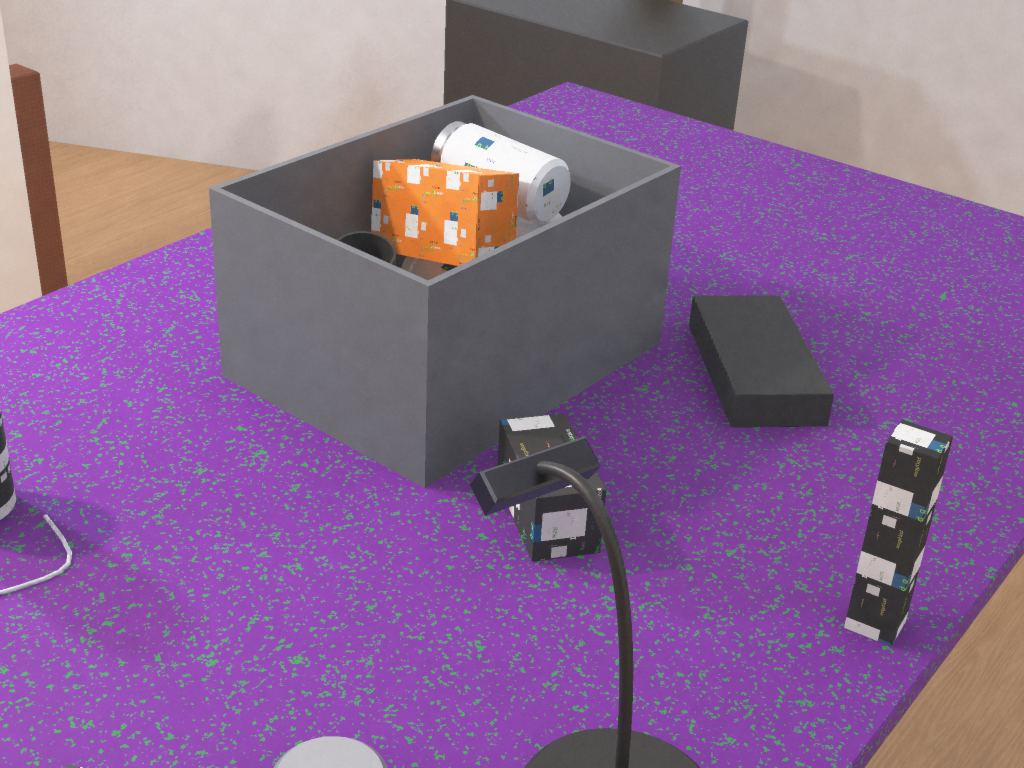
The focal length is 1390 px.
Input: I'm wondering how far the box at 897,530 is from the jar at 508,156. Report lengths in meters.
Output: 0.6
Input: Which is closest to the camera between the jar at 508,156 and the box at 897,530?
Output: box
Input: Who's closer to the camera, the surface at 460,459 or the surface at 932,439?
Output: surface at 932,439
Input: What depth would a depth sensor at the camera report for the surface at 493,375 in meters?
Output: 1.4
Input: how much further back is the surface at 4,77 compared to the surface at 323,214
Report lengths in meters.
Output: 1.1
